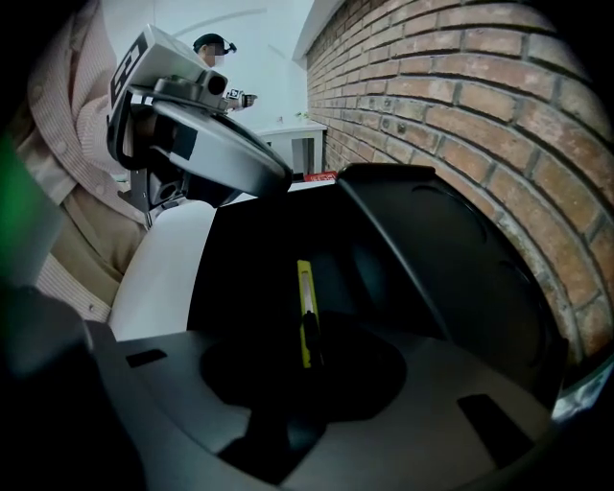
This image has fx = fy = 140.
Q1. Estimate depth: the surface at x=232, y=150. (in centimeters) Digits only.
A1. 6.6

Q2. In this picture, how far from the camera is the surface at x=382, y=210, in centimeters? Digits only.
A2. 10.2

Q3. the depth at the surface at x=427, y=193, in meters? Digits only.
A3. 0.117

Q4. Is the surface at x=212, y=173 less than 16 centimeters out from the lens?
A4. Yes.

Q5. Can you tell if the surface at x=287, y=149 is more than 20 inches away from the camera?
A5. Yes.

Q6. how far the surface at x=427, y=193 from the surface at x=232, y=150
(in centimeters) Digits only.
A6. 17.0

